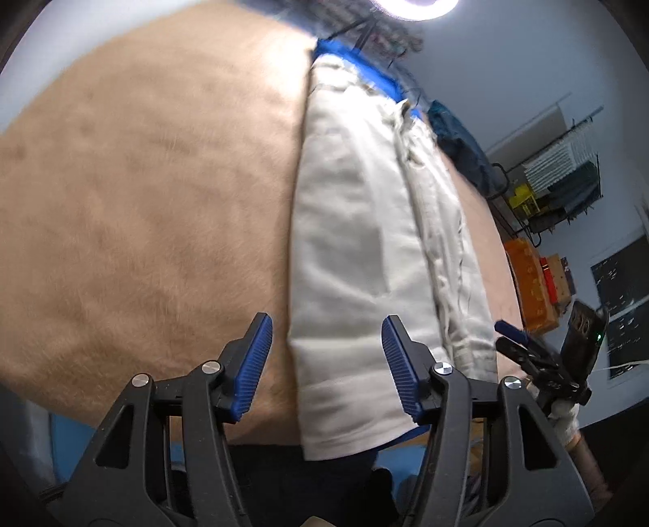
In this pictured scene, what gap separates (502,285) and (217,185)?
0.564 meters

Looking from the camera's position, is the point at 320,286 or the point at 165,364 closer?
the point at 165,364

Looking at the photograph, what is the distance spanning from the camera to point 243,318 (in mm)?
152

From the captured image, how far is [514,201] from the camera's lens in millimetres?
2035

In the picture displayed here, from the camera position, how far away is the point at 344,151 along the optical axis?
0.223 m

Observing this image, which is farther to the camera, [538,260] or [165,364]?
[538,260]

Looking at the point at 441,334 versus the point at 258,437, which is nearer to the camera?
the point at 258,437

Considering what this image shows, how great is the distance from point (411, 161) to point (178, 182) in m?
0.290

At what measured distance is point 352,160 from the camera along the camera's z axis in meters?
0.223

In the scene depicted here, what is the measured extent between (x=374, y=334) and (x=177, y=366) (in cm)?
12.8

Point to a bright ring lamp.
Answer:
[418, 6]

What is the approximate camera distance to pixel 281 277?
17.6 cm

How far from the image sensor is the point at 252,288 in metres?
0.163

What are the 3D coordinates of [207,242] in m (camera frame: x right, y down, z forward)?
(-0.079, -0.011, 0.157)

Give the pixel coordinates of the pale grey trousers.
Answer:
[365,243]

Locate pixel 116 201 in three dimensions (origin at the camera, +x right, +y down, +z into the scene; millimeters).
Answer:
(-142, -40, 124)

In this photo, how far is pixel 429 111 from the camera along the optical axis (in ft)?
2.136

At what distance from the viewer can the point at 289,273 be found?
0.179 meters

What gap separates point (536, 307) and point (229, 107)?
6.978 ft
